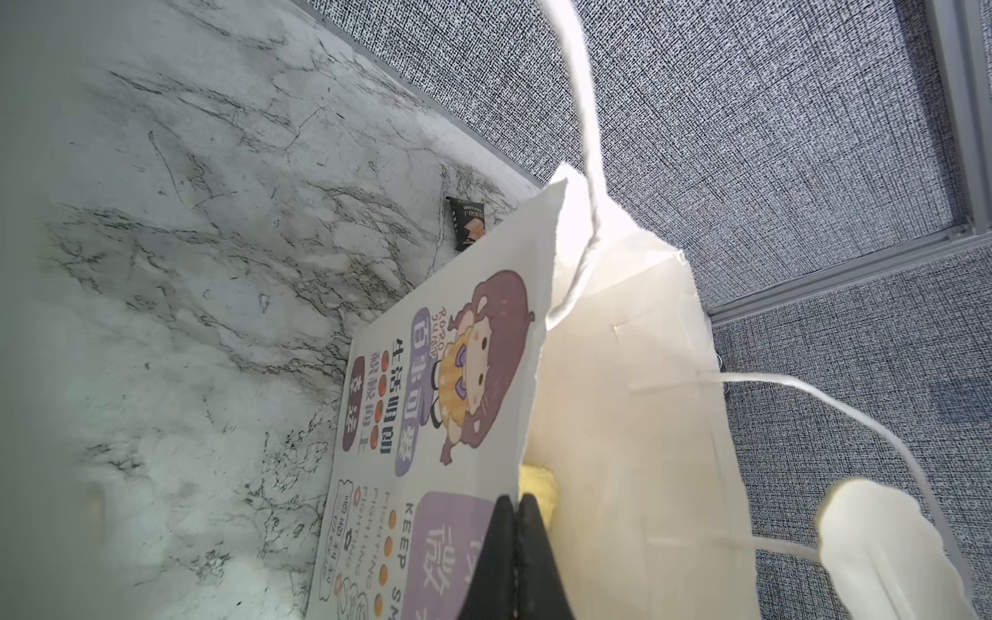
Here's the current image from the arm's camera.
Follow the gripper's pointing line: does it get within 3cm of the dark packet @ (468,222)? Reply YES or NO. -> NO
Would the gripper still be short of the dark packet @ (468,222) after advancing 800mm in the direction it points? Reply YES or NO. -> NO
